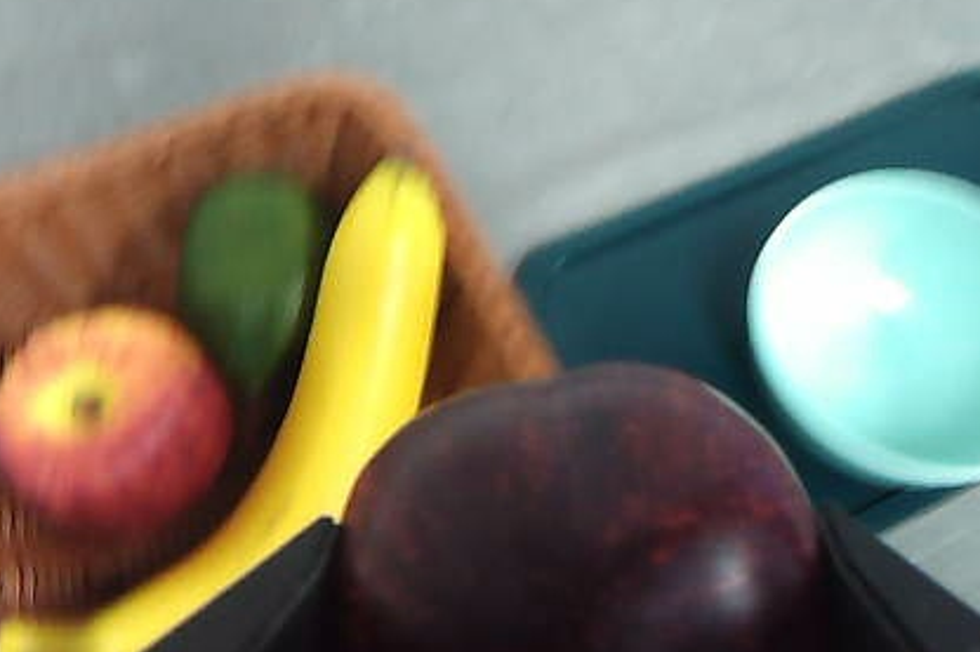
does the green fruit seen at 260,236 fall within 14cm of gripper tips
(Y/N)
N
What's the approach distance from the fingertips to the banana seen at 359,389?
20.7cm
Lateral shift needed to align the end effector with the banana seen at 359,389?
7.3cm to the left
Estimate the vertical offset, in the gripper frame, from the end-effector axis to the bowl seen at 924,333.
10.2cm down
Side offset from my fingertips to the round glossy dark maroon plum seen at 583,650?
0.1cm to the left
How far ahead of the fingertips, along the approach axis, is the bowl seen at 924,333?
30.1cm
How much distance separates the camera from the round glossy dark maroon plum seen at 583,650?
9.4cm
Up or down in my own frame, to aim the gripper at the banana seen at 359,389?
down
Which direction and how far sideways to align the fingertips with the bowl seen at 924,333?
13.9cm to the right
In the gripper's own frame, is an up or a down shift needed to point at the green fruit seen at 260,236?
down
